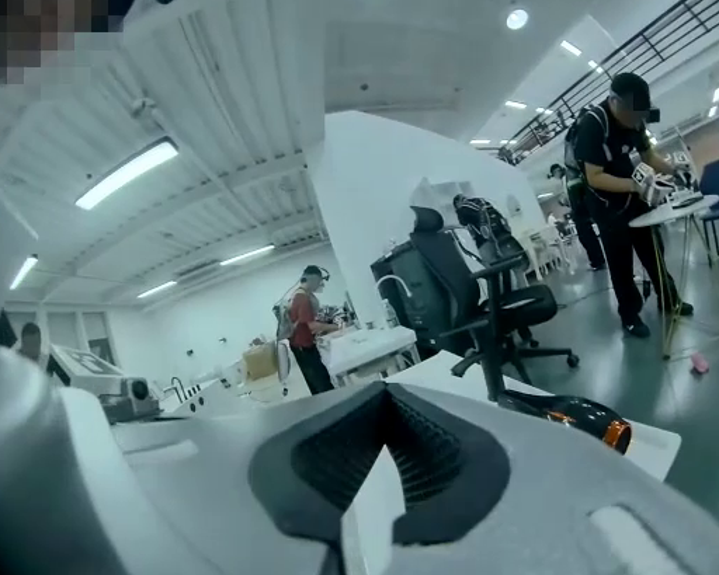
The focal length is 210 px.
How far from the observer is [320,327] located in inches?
81.68

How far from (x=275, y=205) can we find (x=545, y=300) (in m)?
3.607

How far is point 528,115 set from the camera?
348.0cm

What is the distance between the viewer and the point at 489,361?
0.369 m

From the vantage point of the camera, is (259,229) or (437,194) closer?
(437,194)

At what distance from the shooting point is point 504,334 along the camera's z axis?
2.811ft

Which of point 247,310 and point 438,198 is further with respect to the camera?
point 247,310

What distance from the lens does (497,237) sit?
198.5 cm

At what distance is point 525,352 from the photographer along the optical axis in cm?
96.2

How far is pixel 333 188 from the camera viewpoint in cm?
201.1

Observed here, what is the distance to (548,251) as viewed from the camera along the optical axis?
266.0 cm

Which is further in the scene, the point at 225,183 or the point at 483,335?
the point at 225,183

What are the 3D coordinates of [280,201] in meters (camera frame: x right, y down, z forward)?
(-1.277, -1.352, 3.168)

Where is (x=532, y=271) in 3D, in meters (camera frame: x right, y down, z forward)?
(2.672, -0.238, 2.653)

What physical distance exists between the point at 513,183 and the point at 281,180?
12.797 ft

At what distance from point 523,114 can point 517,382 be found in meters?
6.856

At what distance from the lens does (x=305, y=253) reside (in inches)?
176.63

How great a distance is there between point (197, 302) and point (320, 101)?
14.834 feet

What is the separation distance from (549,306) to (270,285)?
453.5cm

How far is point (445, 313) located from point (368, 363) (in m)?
0.622

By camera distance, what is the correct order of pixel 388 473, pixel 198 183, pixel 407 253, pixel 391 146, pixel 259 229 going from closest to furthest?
pixel 388 473 < pixel 407 253 < pixel 198 183 < pixel 391 146 < pixel 259 229

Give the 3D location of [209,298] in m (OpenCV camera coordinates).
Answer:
(-3.200, 0.239, 4.135)

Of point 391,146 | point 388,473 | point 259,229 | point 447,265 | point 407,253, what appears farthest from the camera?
point 259,229
